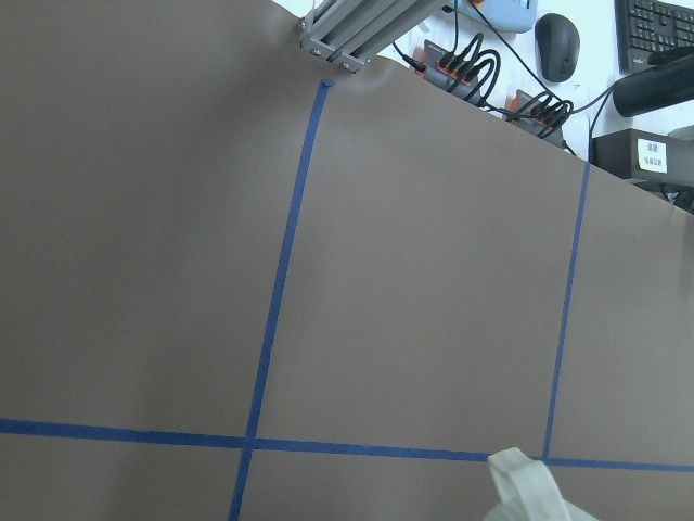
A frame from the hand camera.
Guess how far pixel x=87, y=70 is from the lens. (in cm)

I'd say 39.8 centimeters.

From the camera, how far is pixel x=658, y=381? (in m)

Around 0.757 meters.

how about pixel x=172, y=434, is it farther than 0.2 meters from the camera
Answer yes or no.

Yes.

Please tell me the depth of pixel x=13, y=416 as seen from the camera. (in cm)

Pixel x=13, y=416 sits about 36.9 centimeters away.

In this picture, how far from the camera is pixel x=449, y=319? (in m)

That's 0.567 meters.

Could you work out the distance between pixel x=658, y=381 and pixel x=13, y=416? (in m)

Around 0.815 meters, point to point.

